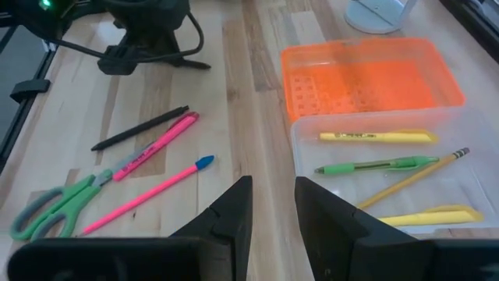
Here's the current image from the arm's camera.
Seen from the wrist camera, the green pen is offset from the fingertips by 13.5 cm to the right.
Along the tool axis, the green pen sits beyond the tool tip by 17.3 cm.
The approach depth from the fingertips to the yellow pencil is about 15.9 cm.
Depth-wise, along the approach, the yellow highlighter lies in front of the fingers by 19.7 cm.
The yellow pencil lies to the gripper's right.
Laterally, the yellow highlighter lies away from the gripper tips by 14.4 cm to the right.
